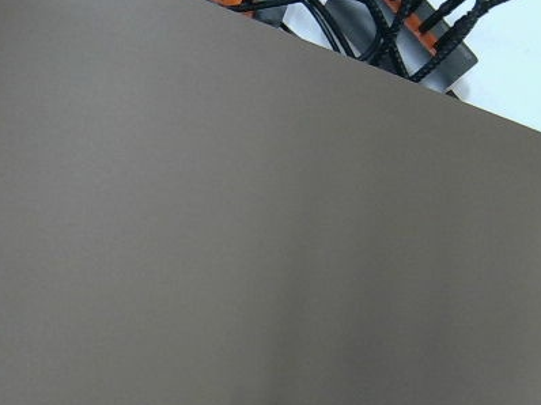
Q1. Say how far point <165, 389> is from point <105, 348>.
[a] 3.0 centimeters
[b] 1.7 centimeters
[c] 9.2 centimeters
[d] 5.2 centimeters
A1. a

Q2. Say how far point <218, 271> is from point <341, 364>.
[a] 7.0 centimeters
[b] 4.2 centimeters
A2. a

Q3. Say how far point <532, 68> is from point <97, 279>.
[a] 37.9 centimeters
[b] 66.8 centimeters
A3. a

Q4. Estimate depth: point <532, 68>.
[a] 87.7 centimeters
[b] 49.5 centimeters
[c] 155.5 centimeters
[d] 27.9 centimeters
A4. b

